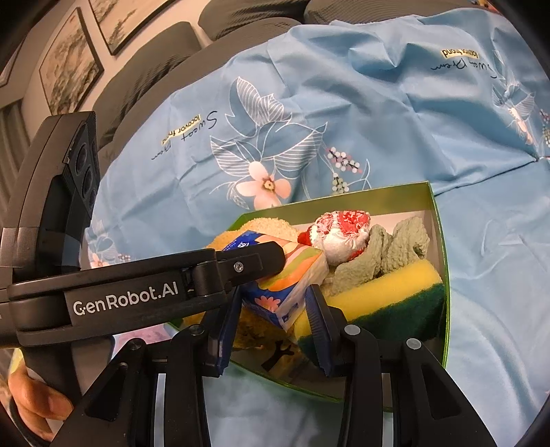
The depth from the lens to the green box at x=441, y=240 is 4.3 in.
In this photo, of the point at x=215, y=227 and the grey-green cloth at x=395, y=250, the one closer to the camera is the grey-green cloth at x=395, y=250.
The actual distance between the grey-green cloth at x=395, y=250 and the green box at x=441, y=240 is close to 1.6 in.
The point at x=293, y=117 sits 9.5 in from the camera.
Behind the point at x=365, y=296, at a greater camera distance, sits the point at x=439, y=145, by 4.8 in.
